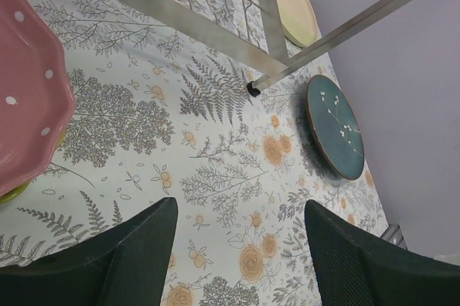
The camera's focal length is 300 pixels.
**how far sideways is the pink plate at pixel x=36, y=98 from the tool tip
I need it in meters.**
0.14 m to the left

**What is the distance between the camera and the pink plate at pixel x=36, y=98? I need it in meters.**
about 0.21 m

